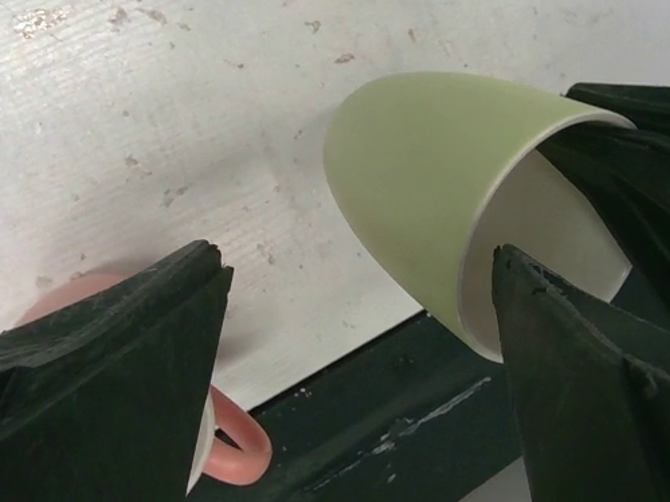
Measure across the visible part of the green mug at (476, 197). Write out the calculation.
Physical size ~ 8.3 cm
Endpoints: (472, 347), (480, 76)
Size in pixels = sqrt((480 - 472)**2 + (347 - 76)**2) = 271 px
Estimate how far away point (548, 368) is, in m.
0.10
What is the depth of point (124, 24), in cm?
27.3
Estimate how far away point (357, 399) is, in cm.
34.6
